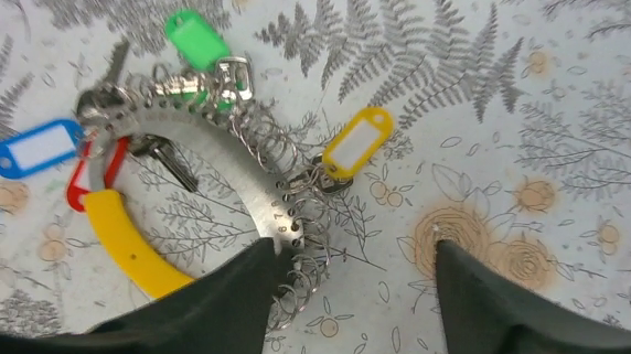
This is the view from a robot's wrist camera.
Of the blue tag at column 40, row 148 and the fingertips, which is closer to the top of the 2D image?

the blue tag at column 40, row 148

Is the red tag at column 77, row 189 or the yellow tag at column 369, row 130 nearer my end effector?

the yellow tag

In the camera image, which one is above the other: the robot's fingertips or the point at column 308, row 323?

the robot's fingertips

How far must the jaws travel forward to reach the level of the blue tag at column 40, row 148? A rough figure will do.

around 9 cm

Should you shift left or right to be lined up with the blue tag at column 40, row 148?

left

